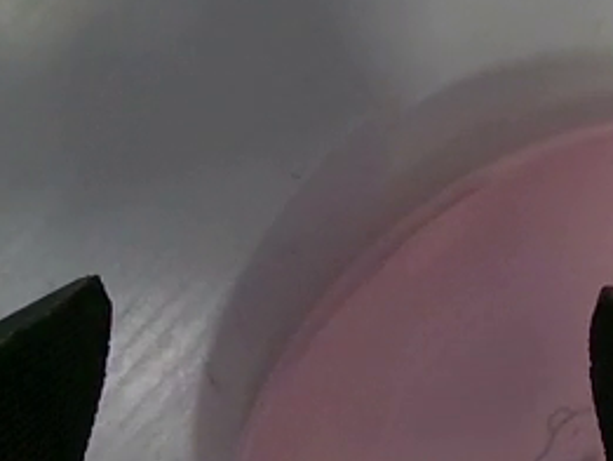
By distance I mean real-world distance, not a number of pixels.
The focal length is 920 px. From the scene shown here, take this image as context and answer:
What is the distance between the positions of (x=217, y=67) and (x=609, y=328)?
0.10 meters

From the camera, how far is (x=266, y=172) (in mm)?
198

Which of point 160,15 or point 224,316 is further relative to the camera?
point 224,316

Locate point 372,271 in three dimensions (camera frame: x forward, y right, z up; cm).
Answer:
(19.7, 1.4, -0.9)

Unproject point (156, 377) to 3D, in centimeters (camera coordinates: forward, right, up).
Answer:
(20.6, -3.2, -3.2)

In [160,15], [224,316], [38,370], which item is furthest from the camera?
[224,316]

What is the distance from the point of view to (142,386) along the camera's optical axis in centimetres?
20.6

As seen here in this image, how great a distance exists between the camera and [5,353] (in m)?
0.12

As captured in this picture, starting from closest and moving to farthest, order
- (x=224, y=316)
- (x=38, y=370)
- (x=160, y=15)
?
(x=38, y=370) < (x=160, y=15) < (x=224, y=316)

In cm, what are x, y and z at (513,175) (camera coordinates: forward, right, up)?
(19.8, 4.5, 1.2)

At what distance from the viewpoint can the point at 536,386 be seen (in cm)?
22.5

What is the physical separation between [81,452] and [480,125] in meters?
0.11

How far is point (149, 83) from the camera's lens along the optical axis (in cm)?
18.7

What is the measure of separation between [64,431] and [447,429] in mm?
114

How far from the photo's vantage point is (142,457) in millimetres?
211

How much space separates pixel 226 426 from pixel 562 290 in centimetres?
8.5

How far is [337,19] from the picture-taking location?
191 millimetres

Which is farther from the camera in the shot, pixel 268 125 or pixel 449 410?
pixel 449 410

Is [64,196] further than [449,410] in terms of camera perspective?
No

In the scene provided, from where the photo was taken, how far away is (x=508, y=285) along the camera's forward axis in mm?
214

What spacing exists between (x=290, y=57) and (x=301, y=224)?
37mm

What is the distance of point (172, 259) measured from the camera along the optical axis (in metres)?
0.20

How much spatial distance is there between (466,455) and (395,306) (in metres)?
0.05
